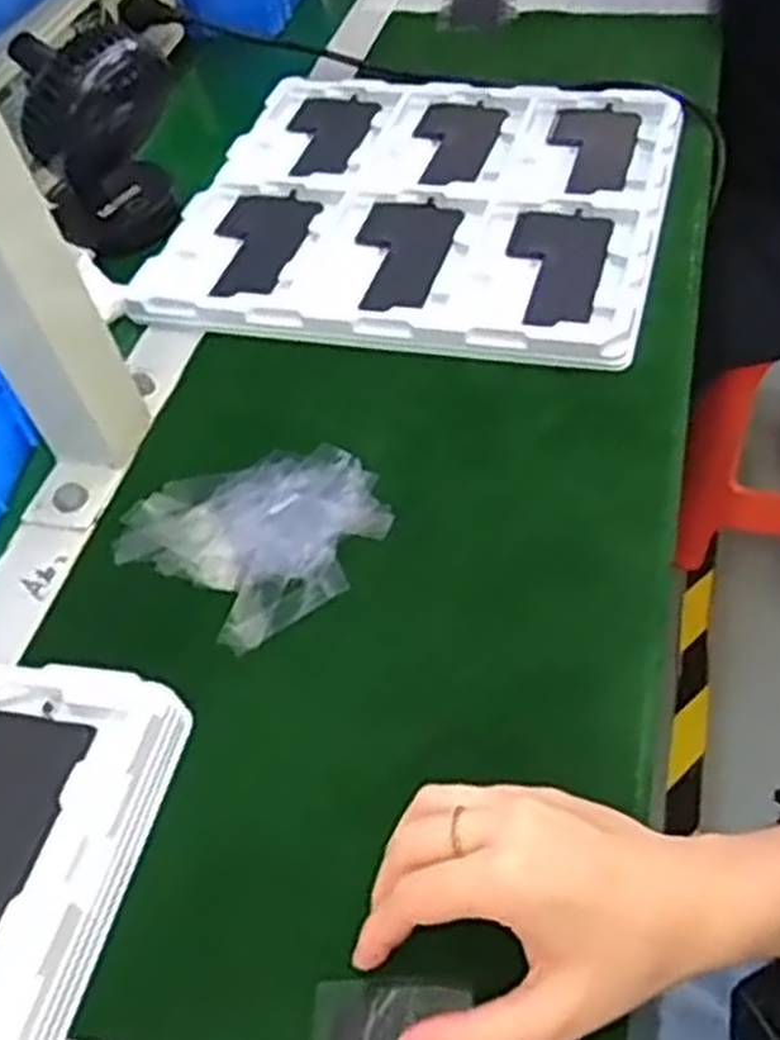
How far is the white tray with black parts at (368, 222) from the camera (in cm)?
67.3
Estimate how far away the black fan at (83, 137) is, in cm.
65.1
